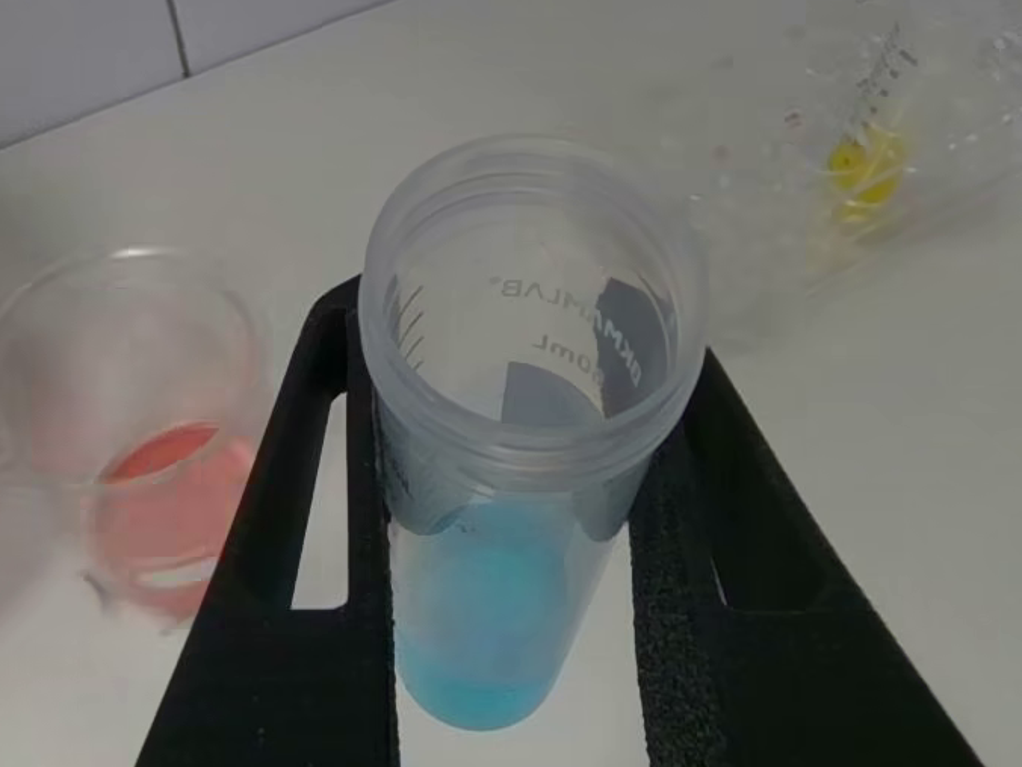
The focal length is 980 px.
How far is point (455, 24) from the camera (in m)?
0.509
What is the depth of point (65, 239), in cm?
42.9
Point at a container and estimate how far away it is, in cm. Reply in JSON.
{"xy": [535, 280], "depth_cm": 11.8}
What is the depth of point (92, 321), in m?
0.288
